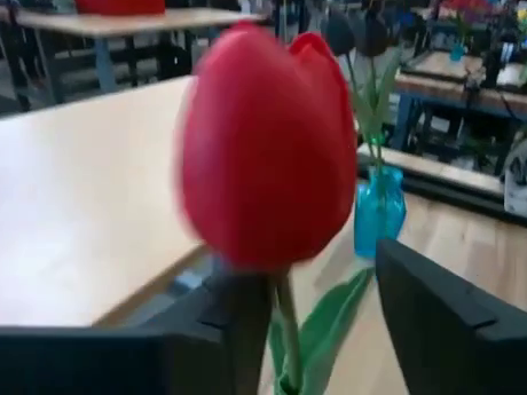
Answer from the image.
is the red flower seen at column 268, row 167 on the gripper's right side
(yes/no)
no

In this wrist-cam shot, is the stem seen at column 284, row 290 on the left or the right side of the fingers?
It's left for the stem seen at column 284, row 290.

